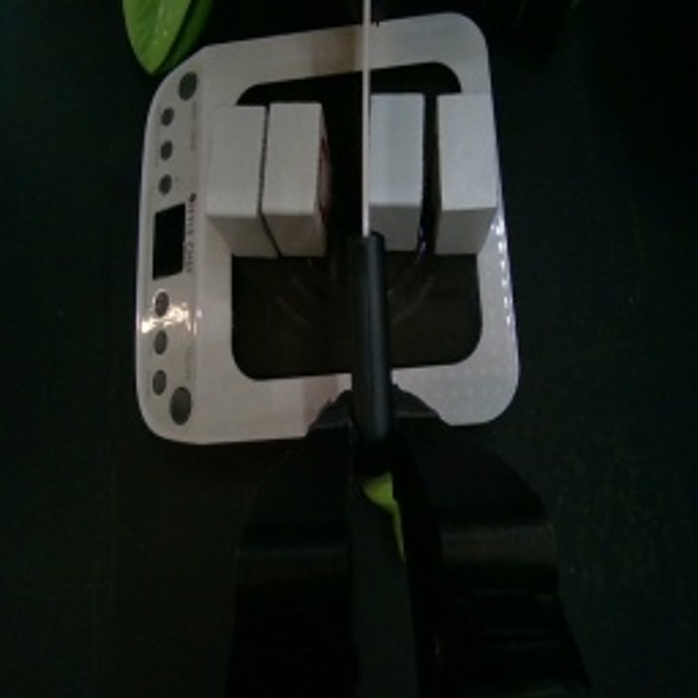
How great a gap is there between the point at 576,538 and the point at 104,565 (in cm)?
22.7

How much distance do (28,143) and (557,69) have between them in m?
0.318

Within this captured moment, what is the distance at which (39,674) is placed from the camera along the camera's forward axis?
0.673 feet

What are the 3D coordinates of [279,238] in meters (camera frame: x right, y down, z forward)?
(-0.030, -0.036, 0.183)

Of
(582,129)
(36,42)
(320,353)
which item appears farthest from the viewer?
(36,42)

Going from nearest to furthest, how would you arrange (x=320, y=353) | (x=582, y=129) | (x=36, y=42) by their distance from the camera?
(x=320, y=353) → (x=582, y=129) → (x=36, y=42)

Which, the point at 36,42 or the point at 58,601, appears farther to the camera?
the point at 36,42

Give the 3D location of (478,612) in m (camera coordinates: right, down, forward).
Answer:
(0.022, 0.033, 0.072)

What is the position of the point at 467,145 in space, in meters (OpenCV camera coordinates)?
(0.044, -0.057, 0.159)

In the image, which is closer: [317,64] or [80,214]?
[317,64]

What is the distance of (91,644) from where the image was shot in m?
0.206

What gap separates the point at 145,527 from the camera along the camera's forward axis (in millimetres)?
213

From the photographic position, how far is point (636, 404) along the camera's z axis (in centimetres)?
20.2

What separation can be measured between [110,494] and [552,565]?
0.216m

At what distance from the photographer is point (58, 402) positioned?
23.0 cm

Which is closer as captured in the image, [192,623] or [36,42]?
[192,623]

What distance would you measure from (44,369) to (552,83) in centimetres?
30.5

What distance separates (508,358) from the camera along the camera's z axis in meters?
0.181

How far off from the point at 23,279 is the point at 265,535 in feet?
0.826

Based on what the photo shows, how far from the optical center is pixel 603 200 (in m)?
0.221

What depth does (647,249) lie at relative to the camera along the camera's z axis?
0.704 ft

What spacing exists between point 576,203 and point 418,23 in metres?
0.106

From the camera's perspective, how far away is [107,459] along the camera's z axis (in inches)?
8.73
